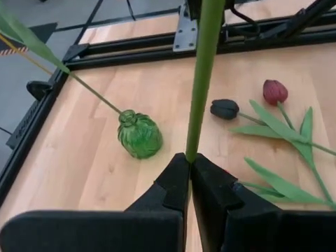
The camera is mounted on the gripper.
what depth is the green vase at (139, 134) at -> I'd estimate 353 mm.
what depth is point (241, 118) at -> I'd estimate 382 mm.
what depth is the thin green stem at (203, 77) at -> I'd estimate 73 mm.
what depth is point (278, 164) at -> I'd estimate 323 mm.
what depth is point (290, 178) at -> I'd estimate 309 mm.
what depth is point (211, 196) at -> I'd estimate 71 mm.
